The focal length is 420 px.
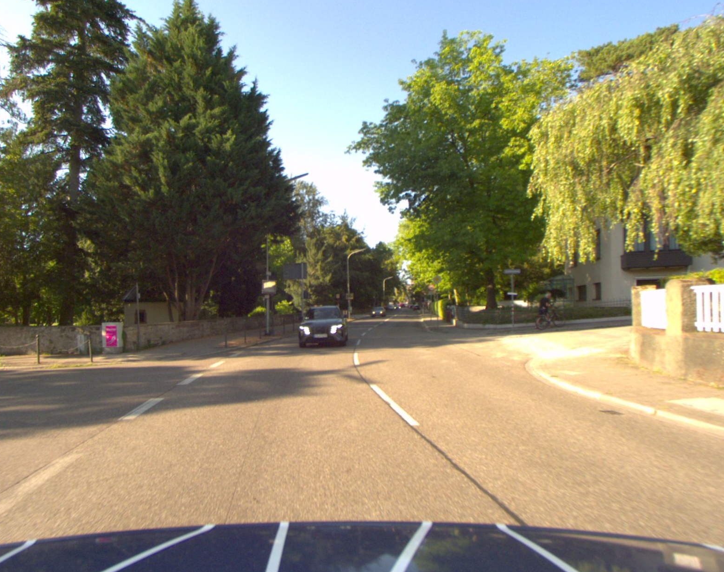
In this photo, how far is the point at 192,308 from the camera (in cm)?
2198

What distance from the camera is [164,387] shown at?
8.78 m

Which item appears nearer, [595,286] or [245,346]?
[245,346]

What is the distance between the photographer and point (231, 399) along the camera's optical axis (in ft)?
24.4

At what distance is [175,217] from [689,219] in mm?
16127

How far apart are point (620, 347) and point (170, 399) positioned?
14.5 m

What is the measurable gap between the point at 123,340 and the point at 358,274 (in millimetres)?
56864

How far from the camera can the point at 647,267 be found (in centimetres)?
2575

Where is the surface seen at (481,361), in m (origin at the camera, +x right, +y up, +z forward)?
(3.38, -2.27, 13.36)

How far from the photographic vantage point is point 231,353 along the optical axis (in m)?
16.3

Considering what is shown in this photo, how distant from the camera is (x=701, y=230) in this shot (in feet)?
22.7

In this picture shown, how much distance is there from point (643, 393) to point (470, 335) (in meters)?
16.2

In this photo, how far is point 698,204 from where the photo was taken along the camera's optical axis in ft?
23.1

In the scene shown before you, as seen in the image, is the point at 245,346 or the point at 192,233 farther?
the point at 192,233

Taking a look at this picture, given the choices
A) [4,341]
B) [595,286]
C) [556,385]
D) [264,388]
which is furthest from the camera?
[595,286]

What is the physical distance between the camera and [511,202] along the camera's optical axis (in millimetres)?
25780

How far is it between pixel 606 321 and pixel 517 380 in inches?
637

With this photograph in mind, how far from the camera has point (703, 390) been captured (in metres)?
8.29

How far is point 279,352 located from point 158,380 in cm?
644

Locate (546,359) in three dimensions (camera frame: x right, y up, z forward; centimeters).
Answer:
(532, -225, 1385)

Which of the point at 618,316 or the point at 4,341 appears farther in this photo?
the point at 618,316

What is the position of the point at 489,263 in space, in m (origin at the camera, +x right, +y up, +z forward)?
(6.95, 1.19, 26.18)

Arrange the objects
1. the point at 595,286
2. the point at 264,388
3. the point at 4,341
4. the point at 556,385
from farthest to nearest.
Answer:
the point at 595,286
the point at 4,341
the point at 556,385
the point at 264,388
